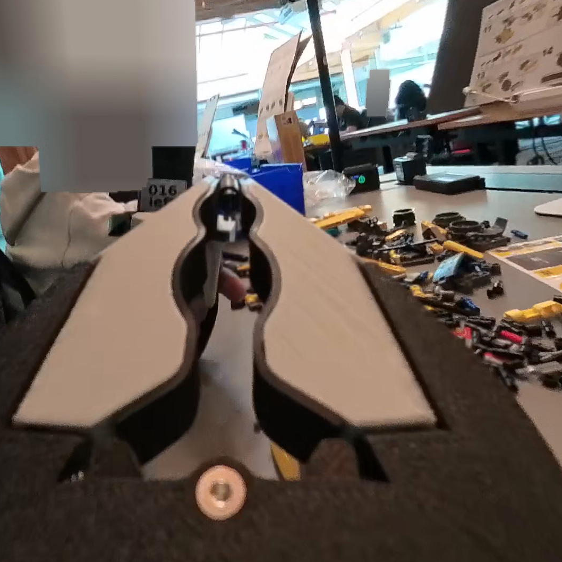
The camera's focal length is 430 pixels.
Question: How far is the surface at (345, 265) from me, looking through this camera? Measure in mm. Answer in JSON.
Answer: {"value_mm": 98}

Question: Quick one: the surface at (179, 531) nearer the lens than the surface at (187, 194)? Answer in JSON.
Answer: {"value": true}

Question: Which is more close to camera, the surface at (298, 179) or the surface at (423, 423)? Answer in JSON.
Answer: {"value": "surface at (423, 423)"}

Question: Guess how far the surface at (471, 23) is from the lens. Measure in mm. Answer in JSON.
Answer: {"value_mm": 565}

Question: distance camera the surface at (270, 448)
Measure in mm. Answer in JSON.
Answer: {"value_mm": 245}

